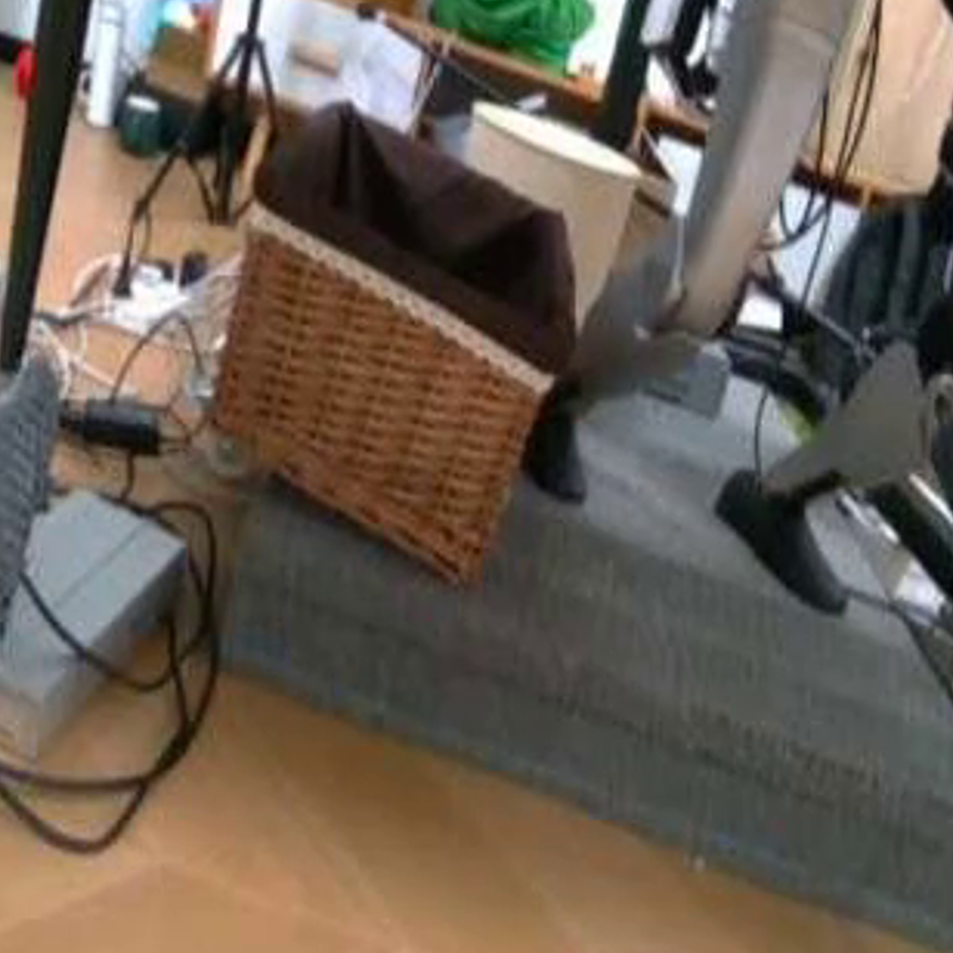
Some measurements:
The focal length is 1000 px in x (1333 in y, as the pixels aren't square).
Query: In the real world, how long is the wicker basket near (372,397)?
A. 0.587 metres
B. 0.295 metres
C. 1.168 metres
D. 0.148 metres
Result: B.
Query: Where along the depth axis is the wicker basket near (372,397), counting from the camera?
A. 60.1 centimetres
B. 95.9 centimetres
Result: B.
